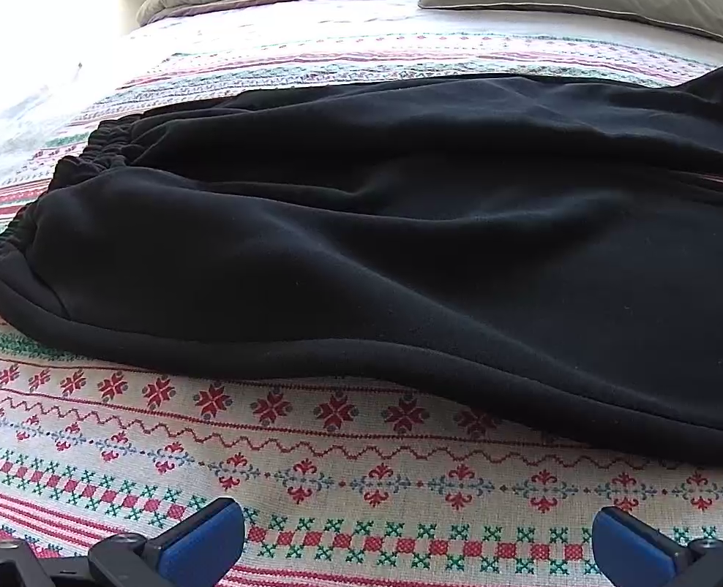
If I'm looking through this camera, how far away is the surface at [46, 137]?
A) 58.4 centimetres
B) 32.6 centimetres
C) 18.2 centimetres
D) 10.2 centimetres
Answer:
A
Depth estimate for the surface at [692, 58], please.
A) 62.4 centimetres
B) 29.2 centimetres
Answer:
A
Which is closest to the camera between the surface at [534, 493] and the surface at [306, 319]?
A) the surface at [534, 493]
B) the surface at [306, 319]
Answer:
A
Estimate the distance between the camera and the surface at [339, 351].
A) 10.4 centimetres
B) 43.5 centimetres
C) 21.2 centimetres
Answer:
C
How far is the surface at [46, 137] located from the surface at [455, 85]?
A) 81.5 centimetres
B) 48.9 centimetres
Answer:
B
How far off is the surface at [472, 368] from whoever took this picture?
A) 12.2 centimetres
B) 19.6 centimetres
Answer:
B
